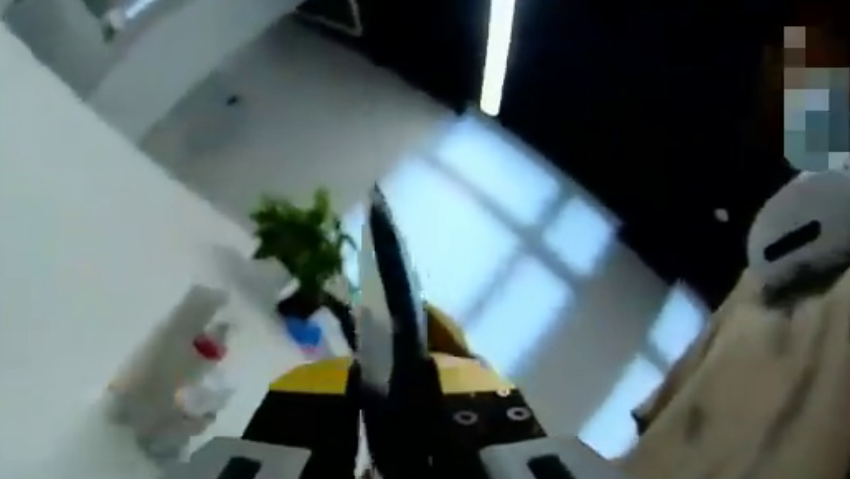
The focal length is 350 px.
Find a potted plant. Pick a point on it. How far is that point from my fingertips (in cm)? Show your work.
Where the fingertips would meet: at (374, 343), depth ~ 12.4 cm
Potted plant: at (306, 238), depth ~ 106.7 cm
Ahead = object depth - fingertip depth = 106.7 - 12.4 = 94.3 cm
Right of the fingertips ~ -23.2 cm
Down from the fingertips ~ 4.3 cm
Distance = sqrt(ahead**2 + right**2 + down**2) = sqrt(94.3**2 + (-23.2)**2 + 4.3**2) = 97.2 cm
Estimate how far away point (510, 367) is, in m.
2.043
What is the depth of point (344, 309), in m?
1.259
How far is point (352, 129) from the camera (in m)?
2.772
